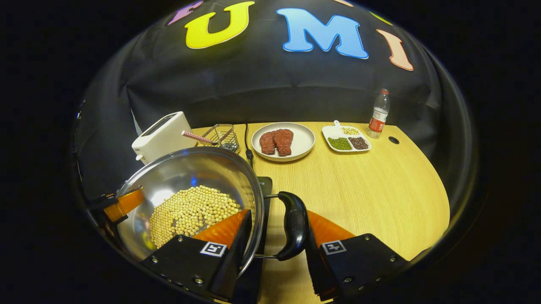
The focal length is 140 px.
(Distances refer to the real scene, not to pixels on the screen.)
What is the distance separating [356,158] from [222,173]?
0.370m

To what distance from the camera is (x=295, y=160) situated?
15.21 inches

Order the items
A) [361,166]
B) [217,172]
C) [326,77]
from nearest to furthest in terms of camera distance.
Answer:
[217,172], [361,166], [326,77]

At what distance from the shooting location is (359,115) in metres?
0.494

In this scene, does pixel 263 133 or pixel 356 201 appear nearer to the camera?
pixel 356 201

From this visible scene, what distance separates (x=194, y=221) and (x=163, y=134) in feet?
0.995

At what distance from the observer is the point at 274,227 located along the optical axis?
232mm

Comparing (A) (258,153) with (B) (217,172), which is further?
(A) (258,153)

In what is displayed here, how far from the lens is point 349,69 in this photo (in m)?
0.355

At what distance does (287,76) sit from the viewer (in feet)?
1.398

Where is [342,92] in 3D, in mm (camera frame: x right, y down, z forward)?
(291, -291, 436)

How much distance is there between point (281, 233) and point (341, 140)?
371 mm

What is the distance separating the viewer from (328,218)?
9.22 inches

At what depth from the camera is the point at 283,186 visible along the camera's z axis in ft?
1.051

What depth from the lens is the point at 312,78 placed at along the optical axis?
1.375ft

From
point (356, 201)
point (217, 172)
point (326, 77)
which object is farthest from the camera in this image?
point (326, 77)

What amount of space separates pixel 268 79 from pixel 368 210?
1.854ft

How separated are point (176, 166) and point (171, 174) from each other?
0.075 ft

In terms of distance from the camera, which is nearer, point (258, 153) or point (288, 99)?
point (258, 153)

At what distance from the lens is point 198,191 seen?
210 mm

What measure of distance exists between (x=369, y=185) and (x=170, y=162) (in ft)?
1.479

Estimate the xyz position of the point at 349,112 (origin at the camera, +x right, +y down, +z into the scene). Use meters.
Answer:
(0.344, -0.215, 0.493)

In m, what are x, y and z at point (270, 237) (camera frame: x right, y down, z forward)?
(-0.002, 0.178, 0.216)
